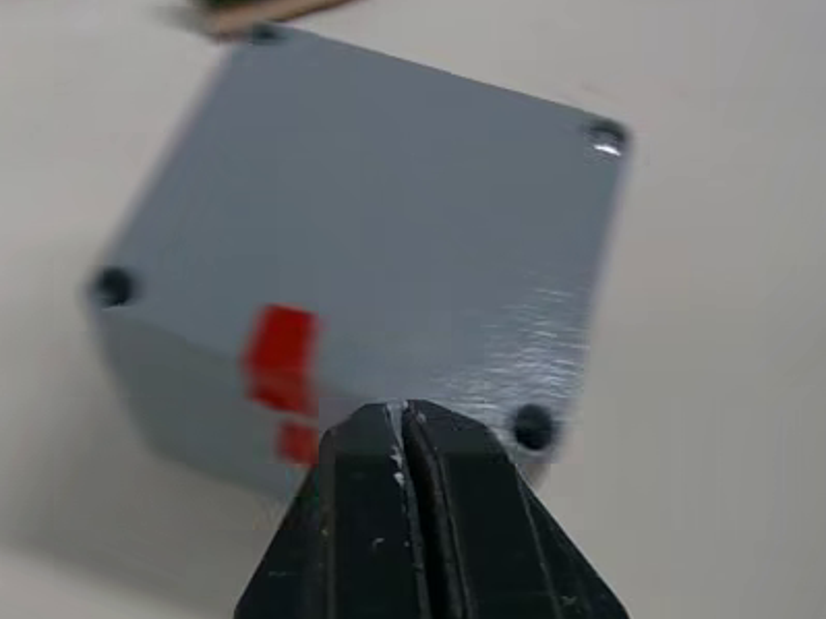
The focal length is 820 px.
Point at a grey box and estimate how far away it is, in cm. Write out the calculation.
Location: (423, 208)
Endpoints: (131, 218), (585, 347)
Span in pixels = sqrt((585 - 131)^2 + (347 - 218)^2) = 472 px
Real span ≈ 6.5 cm
Distance = focal length * real span / span in pixels = 820 * 6.5 / 472 = 11.3 cm
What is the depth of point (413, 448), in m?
0.08
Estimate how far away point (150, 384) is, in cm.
12.1
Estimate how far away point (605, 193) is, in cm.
12.3
